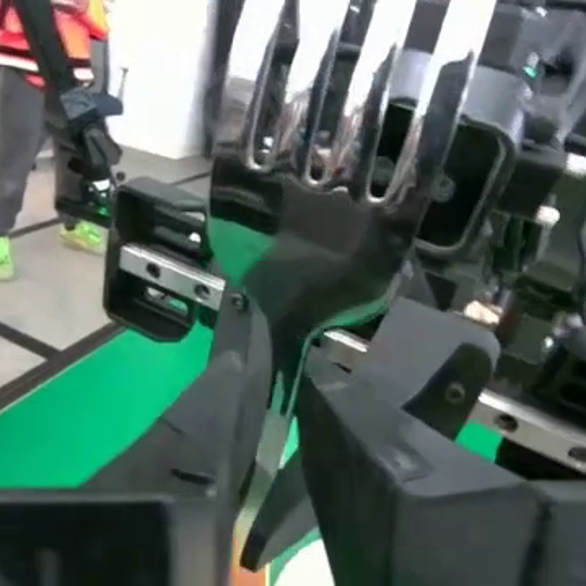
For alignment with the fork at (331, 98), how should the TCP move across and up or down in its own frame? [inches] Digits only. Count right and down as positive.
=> [0.3, -2.1]
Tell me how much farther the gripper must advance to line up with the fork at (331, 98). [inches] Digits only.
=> 0.4
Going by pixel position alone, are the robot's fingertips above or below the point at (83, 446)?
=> above
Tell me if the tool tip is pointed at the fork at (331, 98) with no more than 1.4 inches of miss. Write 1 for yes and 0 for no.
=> 0
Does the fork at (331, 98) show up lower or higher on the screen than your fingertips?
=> higher
